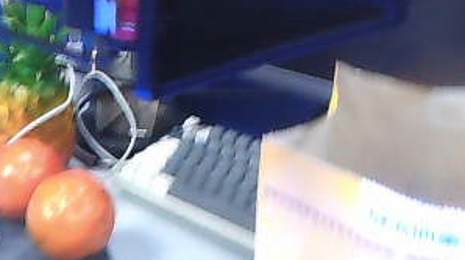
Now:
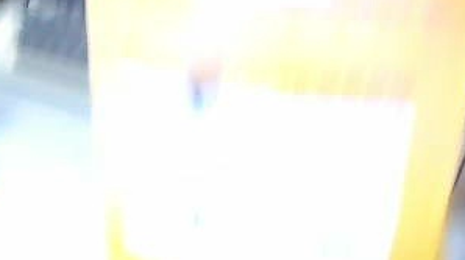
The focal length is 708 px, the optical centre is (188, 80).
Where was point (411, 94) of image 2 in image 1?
out of view
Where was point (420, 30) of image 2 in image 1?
out of view
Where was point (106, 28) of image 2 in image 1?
out of view
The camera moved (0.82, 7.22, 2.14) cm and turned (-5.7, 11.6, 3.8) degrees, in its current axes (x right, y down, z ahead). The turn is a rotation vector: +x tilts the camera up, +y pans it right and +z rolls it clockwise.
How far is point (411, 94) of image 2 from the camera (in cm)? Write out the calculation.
Same point in image 1: out of view, so can't triangulate
Estimated depth ≈ 25.0 cm
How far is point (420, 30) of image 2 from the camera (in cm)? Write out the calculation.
Same point in image 1: out of view, so can't triangulate
Estimated depth ≈ 23.8 cm
